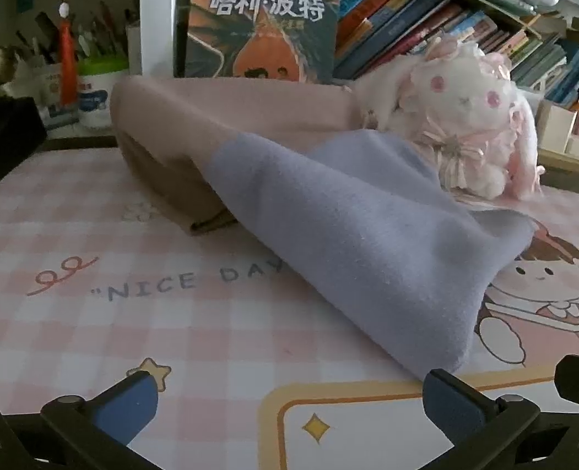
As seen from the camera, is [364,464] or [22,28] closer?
[364,464]

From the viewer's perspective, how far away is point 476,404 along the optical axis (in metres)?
0.096

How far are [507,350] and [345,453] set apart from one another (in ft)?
0.458

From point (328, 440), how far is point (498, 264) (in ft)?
0.553

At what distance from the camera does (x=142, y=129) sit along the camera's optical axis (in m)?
0.312

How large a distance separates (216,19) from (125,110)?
6.12 inches

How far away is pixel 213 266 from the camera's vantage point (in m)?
0.298

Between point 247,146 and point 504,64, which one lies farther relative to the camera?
point 504,64

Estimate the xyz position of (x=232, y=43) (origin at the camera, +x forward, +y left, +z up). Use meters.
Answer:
(0.408, 0.061, 0.208)

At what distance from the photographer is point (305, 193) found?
0.241 metres

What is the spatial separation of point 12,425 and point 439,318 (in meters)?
0.208

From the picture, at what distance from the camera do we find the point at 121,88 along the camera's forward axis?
34.3cm

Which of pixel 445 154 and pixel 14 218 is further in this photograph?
pixel 445 154

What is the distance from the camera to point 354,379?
0.220m

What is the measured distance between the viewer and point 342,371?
22.5 cm

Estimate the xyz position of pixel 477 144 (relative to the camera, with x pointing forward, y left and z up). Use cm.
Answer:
(40.6, -20.2, 10.2)

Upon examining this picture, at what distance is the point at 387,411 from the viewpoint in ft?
0.665

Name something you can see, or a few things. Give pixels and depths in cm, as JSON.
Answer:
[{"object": "pink checked tabletop", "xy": [15, 313], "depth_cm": 23.6}, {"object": "lavender fleece cloth", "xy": [362, 236], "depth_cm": 23.4}, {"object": "cluttered bookshelf", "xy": [444, 22], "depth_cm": 47.3}]
